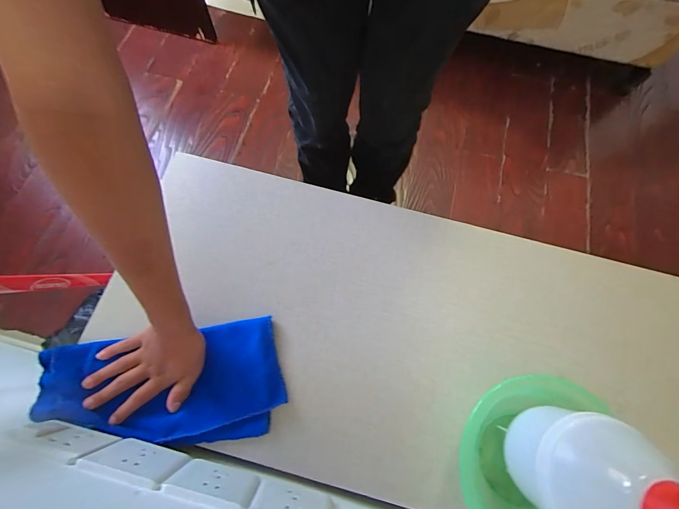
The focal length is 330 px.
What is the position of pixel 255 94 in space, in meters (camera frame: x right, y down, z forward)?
(-0.301, -0.578, 1.179)

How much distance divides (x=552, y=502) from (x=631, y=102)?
1556 mm

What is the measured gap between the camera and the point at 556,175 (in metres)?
1.116

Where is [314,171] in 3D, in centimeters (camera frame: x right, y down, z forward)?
(-5.9, -19.4, 76.4)

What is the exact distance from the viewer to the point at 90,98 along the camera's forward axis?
0.230 m

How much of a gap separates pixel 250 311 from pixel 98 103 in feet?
0.990

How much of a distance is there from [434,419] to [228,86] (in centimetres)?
125.8

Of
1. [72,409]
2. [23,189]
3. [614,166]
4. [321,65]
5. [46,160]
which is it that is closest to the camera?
[46,160]

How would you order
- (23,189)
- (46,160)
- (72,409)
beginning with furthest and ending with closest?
(23,189) > (72,409) > (46,160)

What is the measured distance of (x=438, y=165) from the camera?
3.641 ft

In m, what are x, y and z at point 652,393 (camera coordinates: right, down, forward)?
(0.460, 0.204, 0.481)

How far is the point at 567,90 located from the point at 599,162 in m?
0.311

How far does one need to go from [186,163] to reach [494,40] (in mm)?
1291

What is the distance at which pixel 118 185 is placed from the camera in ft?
0.856

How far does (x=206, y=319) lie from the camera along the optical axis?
453mm

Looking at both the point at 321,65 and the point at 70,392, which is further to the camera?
the point at 321,65

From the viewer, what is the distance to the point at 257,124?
1143 millimetres

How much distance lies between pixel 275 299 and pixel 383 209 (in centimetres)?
21.5

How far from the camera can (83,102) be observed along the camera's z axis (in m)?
0.228

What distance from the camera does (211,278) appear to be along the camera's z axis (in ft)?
1.590

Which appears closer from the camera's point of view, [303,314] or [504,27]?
[303,314]

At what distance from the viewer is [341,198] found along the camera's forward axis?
51.7cm

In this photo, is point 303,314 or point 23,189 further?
point 23,189
